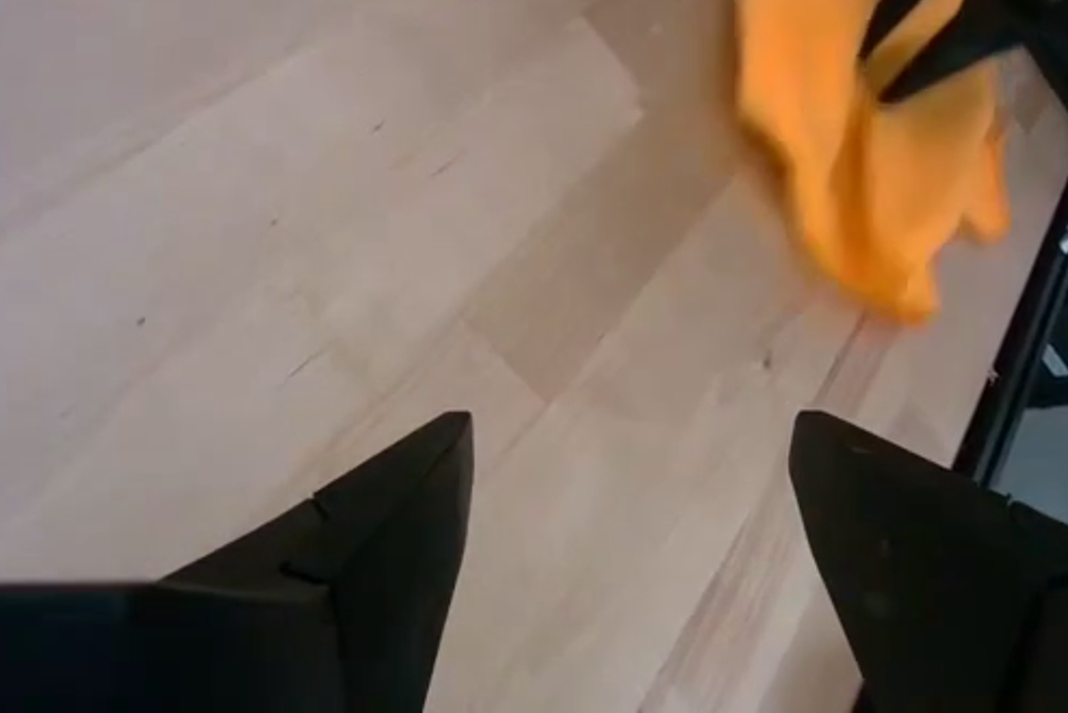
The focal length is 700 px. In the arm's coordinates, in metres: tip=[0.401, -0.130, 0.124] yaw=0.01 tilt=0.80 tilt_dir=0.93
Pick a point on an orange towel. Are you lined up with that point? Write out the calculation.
Orange towel: pixel (895, 178)
Going straight down, the gripper lands at: (382, 483)
Error right in the picture ≈ 0.233 m
Error up in the picture ≈ 0.150 m
Picture right, in the arm's axes = (cos(yaw), sin(yaw)) = (cos(0.01), sin(0.01)) = (1.000, 0.010)
Picture up, in the arm's axes = (-sin(yaw), cos(yaw)) = (-0.010, 1.000)
Move = error right × picture right + error up × picture up = 0.233 × (1.000, 0.010) + 0.150 × (-0.010, 1.000) = (0.232, 0.152) m
New position = tip + move = (0.401, -0.130) + (0.232, 0.152) = (0.633, 0.022) m
Distance to move = √(0.232² + 0.152²) = 0.277 m
Lined up (within 0.02 m)? 0.277 ≥ 0.02, so no
